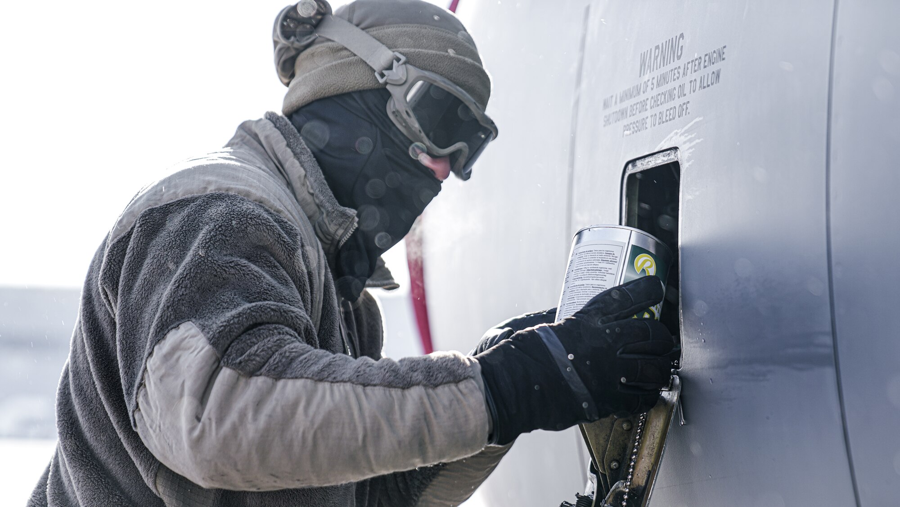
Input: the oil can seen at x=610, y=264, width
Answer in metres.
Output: 0.11
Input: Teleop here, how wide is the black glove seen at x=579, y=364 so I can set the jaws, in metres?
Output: 0.11
